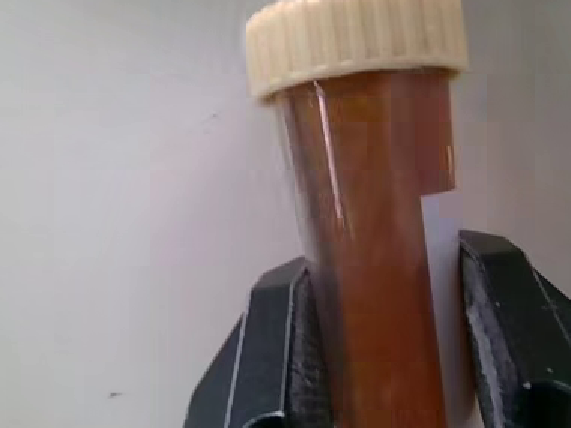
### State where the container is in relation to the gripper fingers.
The container is between the two gripper fingers.

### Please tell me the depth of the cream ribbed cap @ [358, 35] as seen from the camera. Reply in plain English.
The depth of the cream ribbed cap @ [358, 35] is 7.8cm.

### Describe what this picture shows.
A close-up of a reddish-brown, see-through container with a cream ribbed cap and a partly visible white label, between two dark gripper fingers against a pale surface.

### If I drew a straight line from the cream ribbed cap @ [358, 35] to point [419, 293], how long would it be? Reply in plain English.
Between the cream ribbed cap @ [358, 35] and point [419, 293], the distance is 3.6cm.

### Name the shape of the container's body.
The container's body is a long cylinder.

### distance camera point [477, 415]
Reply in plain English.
The z-distance from the camera to point [477, 415] is 8.9cm.

